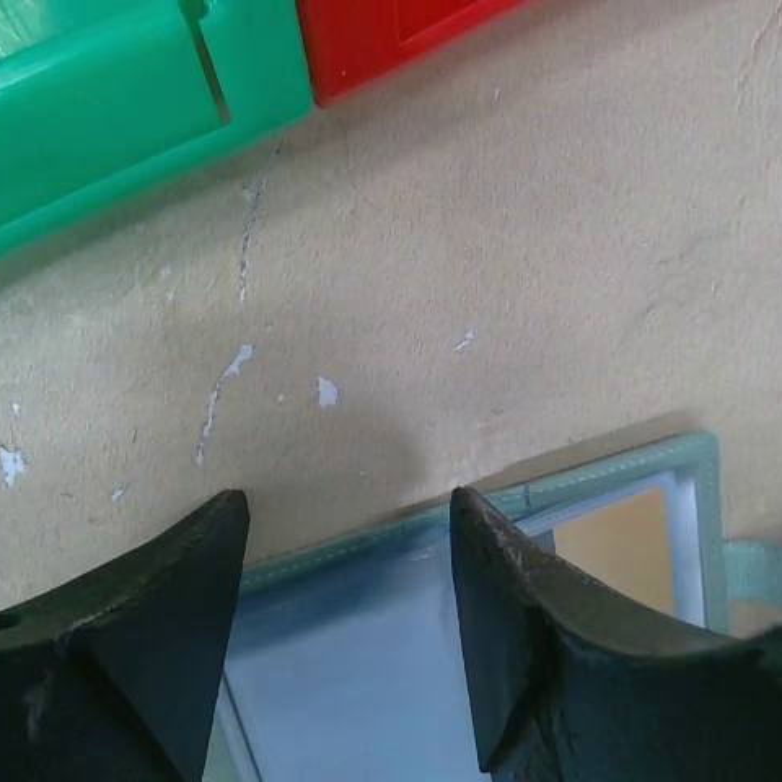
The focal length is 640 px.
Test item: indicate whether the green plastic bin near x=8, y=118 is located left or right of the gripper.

left

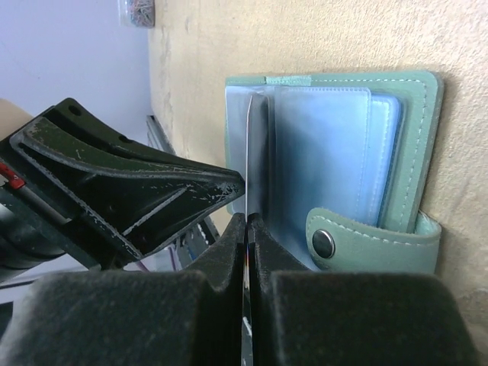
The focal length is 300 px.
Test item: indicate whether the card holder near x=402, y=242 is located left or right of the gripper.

right

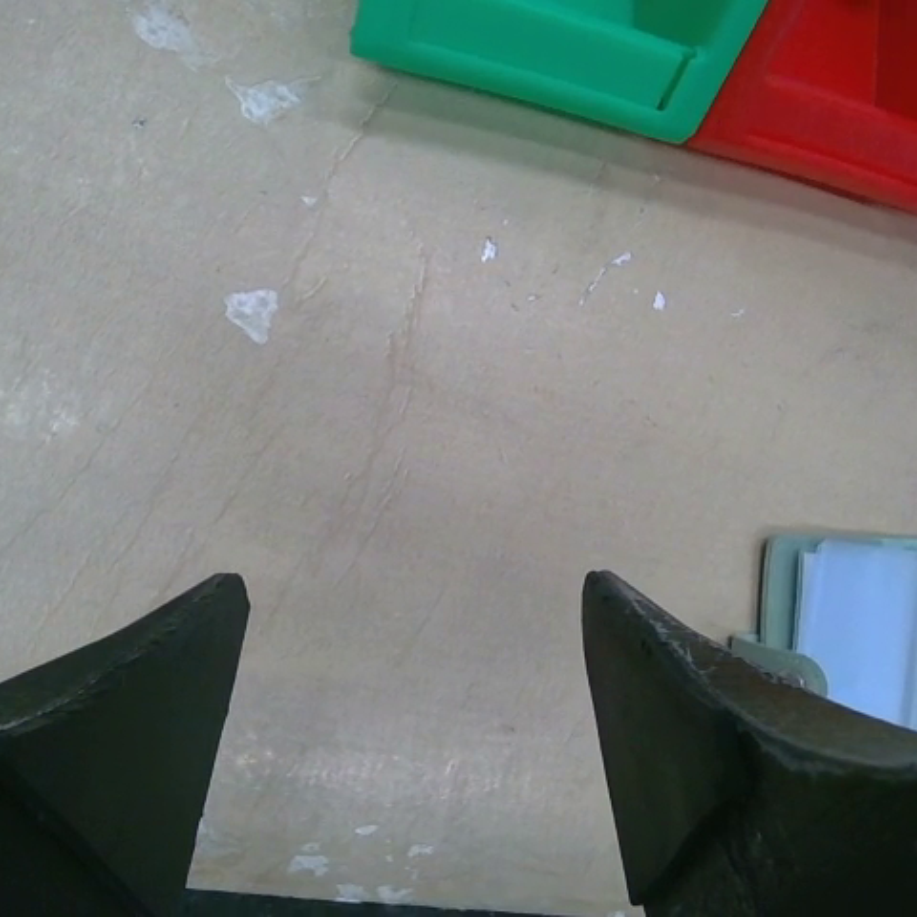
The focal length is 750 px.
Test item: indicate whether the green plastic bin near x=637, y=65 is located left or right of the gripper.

right

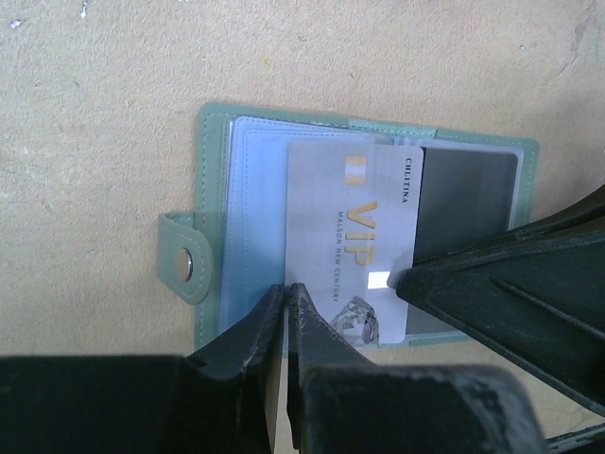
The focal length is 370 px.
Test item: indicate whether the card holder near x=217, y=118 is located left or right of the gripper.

left

